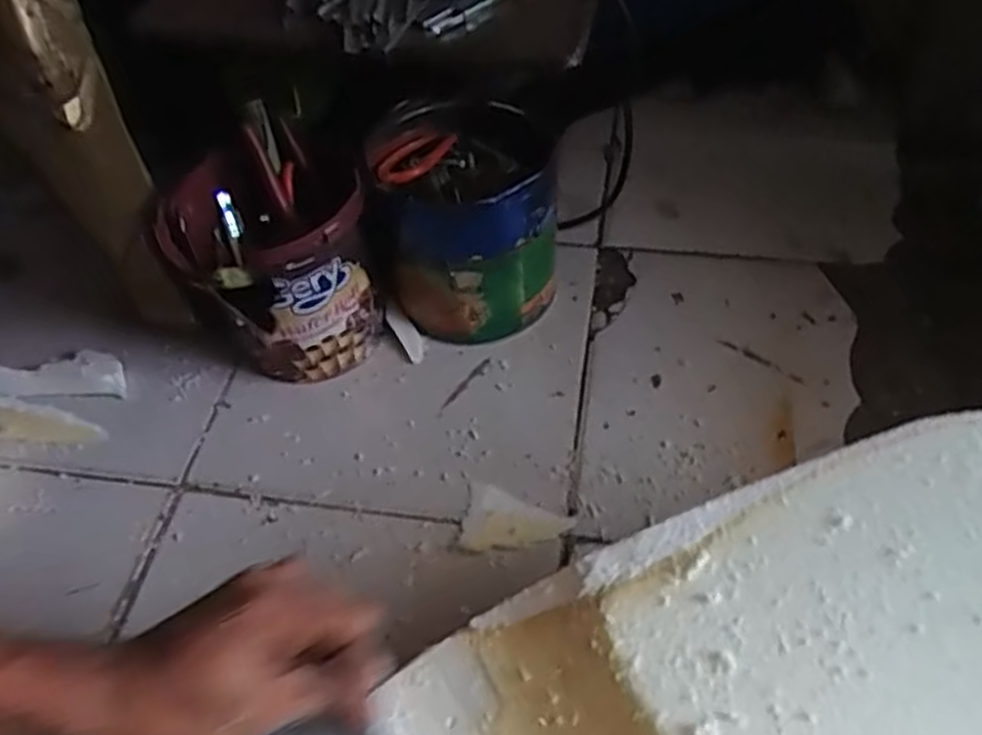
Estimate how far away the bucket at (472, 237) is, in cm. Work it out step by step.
Edge pixels: (463, 100), (463, 344)
True span ≈ 20.7 cm
Span in the image = 344 − 100 = 244 px
Focal length ≈ 780 px
Distance = focal length × true span / span in the image = 780 × 20.7 / 244 = 66.2 cm
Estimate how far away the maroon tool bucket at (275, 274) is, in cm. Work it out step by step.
Edge pixels: (285, 129), (285, 382)
True span ≈ 20.3 cm
Span in the image = 382 − 129 = 253 px
Distance = focal length × true span / span in the image = 780 × 20.3 / 253 = 62.6 cm
